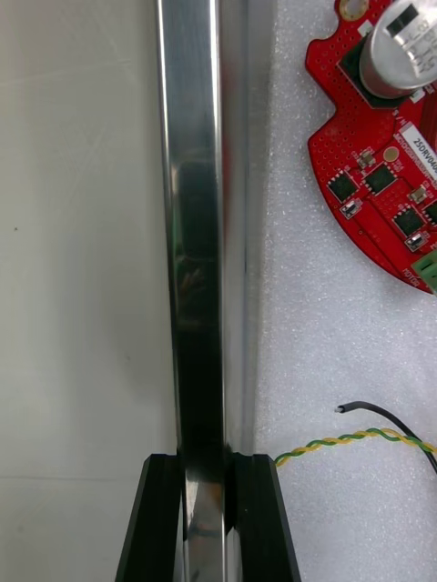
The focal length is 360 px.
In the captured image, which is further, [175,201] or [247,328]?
[247,328]

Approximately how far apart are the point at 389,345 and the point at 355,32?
0.264 ft

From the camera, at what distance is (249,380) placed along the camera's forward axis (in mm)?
113

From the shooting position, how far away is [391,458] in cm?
11.5

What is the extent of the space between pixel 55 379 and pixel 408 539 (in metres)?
0.133

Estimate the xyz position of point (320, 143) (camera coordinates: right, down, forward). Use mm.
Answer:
(28, -37, 90)

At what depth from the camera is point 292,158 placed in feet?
0.303

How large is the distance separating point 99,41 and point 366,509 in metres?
0.164

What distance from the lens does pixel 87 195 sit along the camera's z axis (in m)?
0.103

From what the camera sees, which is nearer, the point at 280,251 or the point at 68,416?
the point at 280,251

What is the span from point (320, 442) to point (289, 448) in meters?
0.010

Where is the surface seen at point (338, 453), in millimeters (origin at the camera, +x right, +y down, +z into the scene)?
(41, 53, 115)

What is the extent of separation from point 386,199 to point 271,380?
0.198 feet

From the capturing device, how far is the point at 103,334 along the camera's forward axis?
11.5cm

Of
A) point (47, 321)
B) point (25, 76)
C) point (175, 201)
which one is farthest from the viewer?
point (47, 321)

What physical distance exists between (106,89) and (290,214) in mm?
59

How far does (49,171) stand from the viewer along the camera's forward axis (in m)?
0.102

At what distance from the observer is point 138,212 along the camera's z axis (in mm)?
103

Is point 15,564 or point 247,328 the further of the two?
point 15,564

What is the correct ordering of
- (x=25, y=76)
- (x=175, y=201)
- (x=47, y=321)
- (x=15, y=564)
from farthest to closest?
1. (x=15, y=564)
2. (x=47, y=321)
3. (x=25, y=76)
4. (x=175, y=201)

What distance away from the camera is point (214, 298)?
0.078m

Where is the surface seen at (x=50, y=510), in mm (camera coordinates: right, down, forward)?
(-62, 85, 137)

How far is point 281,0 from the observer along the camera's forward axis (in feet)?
0.268
